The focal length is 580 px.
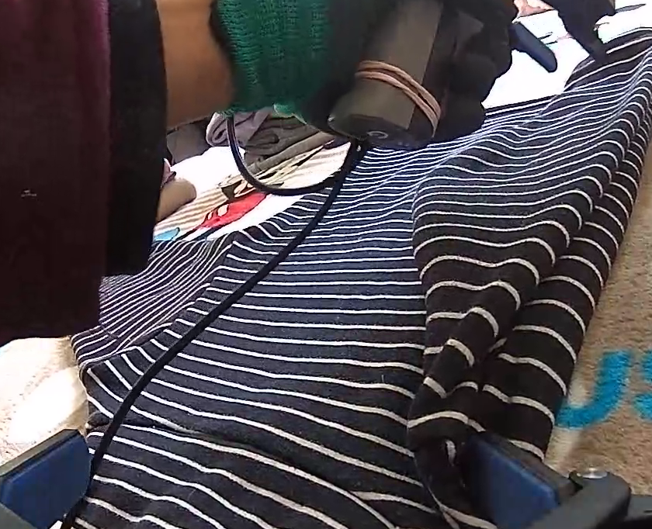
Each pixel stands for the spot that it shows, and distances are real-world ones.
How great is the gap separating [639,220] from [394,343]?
120mm

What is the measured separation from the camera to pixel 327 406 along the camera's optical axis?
0.613 feet

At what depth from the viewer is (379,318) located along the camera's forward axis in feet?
0.741

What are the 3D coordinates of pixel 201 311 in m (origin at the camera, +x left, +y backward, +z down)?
(0.067, -0.306, 0.025)

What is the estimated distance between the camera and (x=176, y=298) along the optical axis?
0.348m

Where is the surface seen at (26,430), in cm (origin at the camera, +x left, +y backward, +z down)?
(17.4, -29.4, 9.6)

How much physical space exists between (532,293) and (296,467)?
0.091 meters

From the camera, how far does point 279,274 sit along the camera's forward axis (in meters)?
0.309

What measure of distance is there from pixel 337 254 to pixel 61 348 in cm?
22.7

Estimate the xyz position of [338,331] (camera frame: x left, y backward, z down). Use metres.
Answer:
(-0.005, -0.230, 0.027)

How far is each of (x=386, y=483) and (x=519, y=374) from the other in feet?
0.155

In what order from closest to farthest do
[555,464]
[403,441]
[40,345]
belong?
[555,464]
[403,441]
[40,345]

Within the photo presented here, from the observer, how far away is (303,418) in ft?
0.606

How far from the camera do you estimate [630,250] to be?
20.4cm

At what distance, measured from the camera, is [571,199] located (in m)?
0.211

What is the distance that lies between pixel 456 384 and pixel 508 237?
8.6 cm

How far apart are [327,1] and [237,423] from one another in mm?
158

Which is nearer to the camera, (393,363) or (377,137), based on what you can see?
(393,363)

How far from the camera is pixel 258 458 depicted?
17.5cm

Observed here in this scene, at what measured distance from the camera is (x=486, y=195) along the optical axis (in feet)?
0.852

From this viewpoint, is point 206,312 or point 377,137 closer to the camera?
point 377,137

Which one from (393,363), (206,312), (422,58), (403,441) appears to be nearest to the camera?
(403,441)

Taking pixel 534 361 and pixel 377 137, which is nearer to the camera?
pixel 534 361
